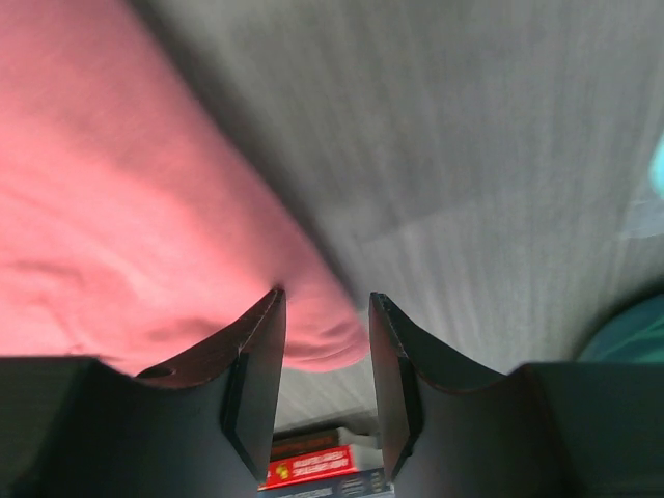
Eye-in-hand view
The difference in camera distance, the surface at <305, 393> minus the surface at <543, 283>, is 7cm.
When the surface at <101, 158> and the surface at <320, 265> are compared by distance to the camera, the closer is the surface at <101, 158>.
Measured from the camera, the surface at <185, 239> is 13cm away.
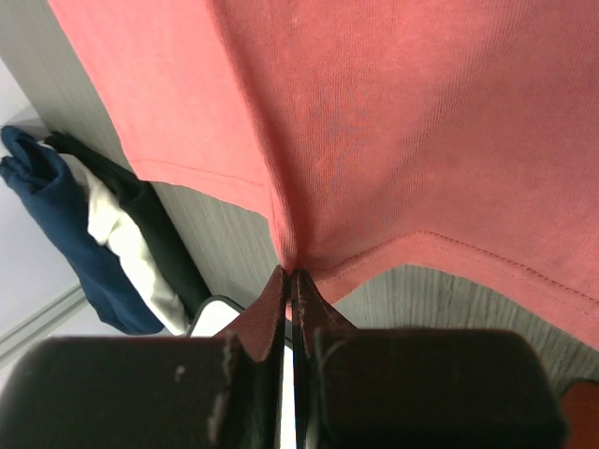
The difference in camera distance, the surface at <143, 253> minus the surface at <215, 89>, is 21cm.
When the surface at <485, 31> and the surface at <39, 40> are compared by distance to the camera, the closer is the surface at <485, 31>.
Measured from the camera, the surface at <494, 147> is 12cm away.
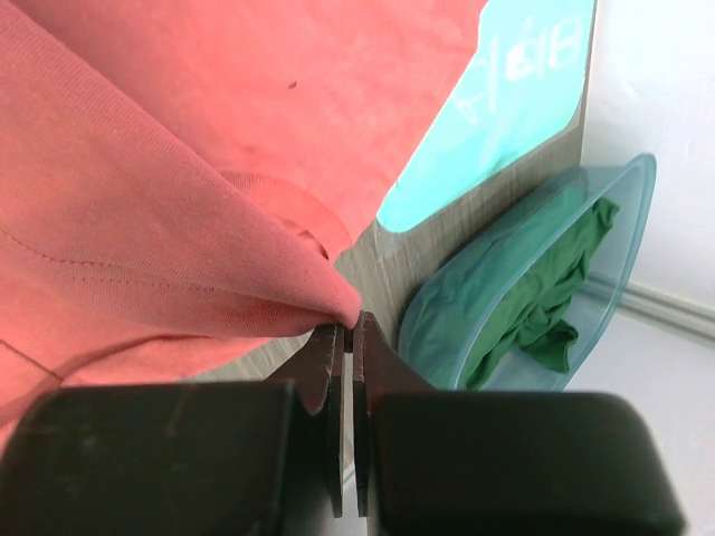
The difference in camera distance, the surface at <345, 266> minus the surface at <295, 38>, is 8cm.
When the surface at <487, 213> and the surface at <215, 80> are compared by distance to the camera, the closer is the surface at <215, 80>.
Measured from the camera, the surface at <693, 240> is 47cm away.
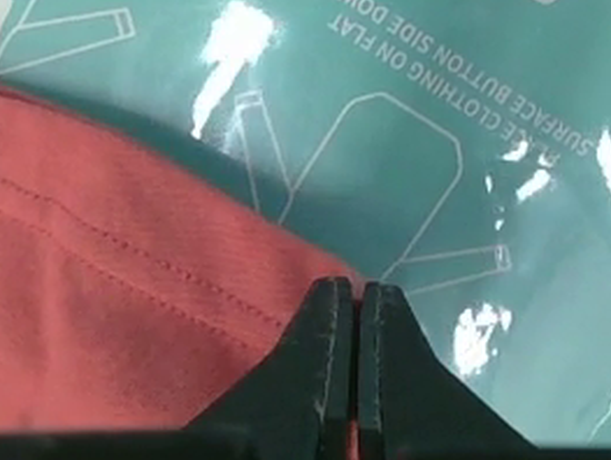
When the surface at <379, 52> and the surface at <263, 414> are compared by distance to the camera, the closer is the surface at <263, 414>.
Measured from the camera, the surface at <119, 198> is 17cm away.
